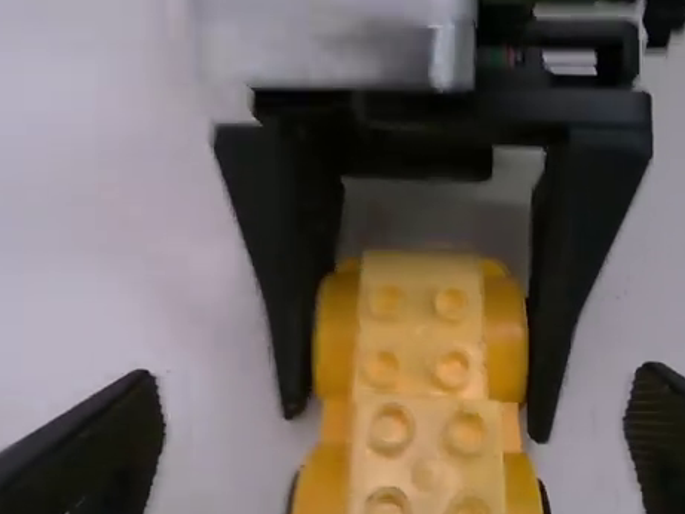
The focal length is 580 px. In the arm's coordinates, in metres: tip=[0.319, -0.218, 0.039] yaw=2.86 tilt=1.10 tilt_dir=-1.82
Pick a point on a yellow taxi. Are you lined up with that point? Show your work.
Yellow taxi: pixel (425, 324)
Going straight down, the gripper lands at: (408, 449)
Error right in the picture ~ 0.005 m
Error up in the picture ~ 0.027 m
Picture right, in the arm's axes = (cos(yaw), sin(yaw)) = (cos(2.86), sin(2.86)) = (-0.961, 0.278)
Picture up, in the arm's axes = (-sin(yaw), cos(yaw)) = (-0.278, -0.961)
Move = error right * picture right + error up * picture up = 0.005 * (-0.961, 0.278) + 0.027 * (-0.278, -0.961) = (-0.012, -0.025) m
Target = tip + move = (0.319, -0.218) + (-0.012, -0.025) = (0.307, -0.243) m
Distance to move = sqrt((-0.012)**2 + (-0.025)**2) = 0.028 m
Lined up (within 0.02 m)? 0.028 >= 0.02, so no
